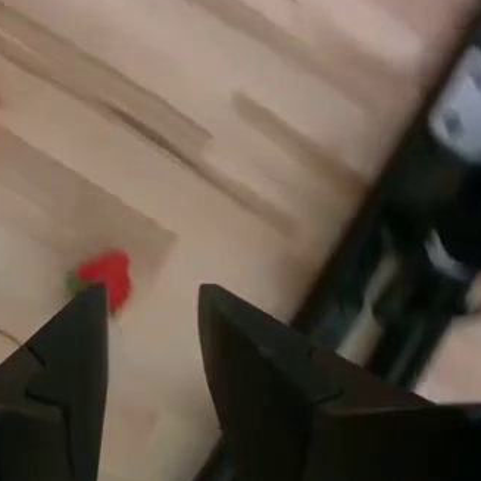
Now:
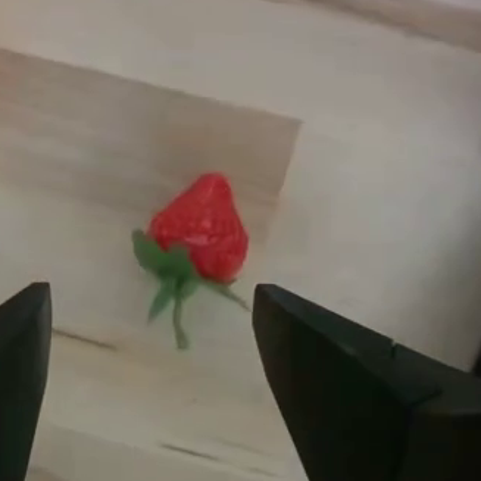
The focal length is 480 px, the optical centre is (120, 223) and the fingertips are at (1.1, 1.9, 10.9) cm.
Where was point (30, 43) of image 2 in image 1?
[37, 139]
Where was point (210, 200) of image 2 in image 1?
[114, 264]
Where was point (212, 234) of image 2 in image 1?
[111, 284]
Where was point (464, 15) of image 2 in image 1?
[268, 205]
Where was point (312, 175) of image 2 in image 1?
[179, 267]
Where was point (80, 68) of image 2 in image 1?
[61, 164]
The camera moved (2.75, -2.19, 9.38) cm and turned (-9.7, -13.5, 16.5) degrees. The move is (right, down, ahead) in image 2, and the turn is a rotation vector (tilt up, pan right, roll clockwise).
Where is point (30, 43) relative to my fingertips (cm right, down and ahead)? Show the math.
In image 1: (37, 139)
Lens distortion: small
Corrected for the turn = (37, 139) rotated by (9.7, 13.5, -16.5) degrees = (116, 67)
Parallax in x = 116 - 30 = 86 px
Pixels from centre = 116 - 120 = -4 px
Depth = (focal length × move right - pixels from centre × move ahead) / parallax = (480 × 2.75 - (-4) × 9.38) / 86 = (1320 - (-37.52)) / 86 = 1357.52 / 86 = 15.8 cm
Right of the camera = (x - centre x) × depth / focal length = (30 - 120) × 15.8 / 480 = -3.0 cm
Down from the camera = (y - centre y) × depth / focal length = (43 - 223) × 15.8 / 480 = -5.9 cm
From the fingertips = (right, down, depth) - fingertips = (-3.0, -5.9, 15.8) - (1.1, 1.9, 10.9) = (-4.1, -7.8, 4.9) cm
If I closed now, would that point be between the fingertips? no
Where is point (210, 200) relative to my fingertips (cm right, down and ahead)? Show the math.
In image 1: (114, 264)
Lens distortion: small
Corrected for the turn = (114, 264) rotated by (9.7, 13.5, -16.5) degrees = (228, 167)
Parallax in y = 167 - 200 = -33 px
Pixels from centre = 167 - 223 = -56 px
Depth = (focal length × move down - pixels from centre × move ahead) / parallax = (480 × (-2.19) - (-56) × 9.38) / (-33) = (-1051.2 - (-525.28)) / (-33) = -525.92 / (-33) = 15.9 cm
Right of the camera = (x - centre x) × depth / focal length = (210 - 120) × 15.9 / 480 = 3.0 cm
Down from the camera = (y - centre y) × depth / focal length = (200 - 223) × 15.9 / 480 = -0.8 cm
From the fingertips = (right, down, depth) - fingertips = (3.0, -0.8, 15.9) - (1.1, 1.9, 10.9) = (1.9, -2.7, 5.0) cm
If I closed now, would that point be between the fingertips? no
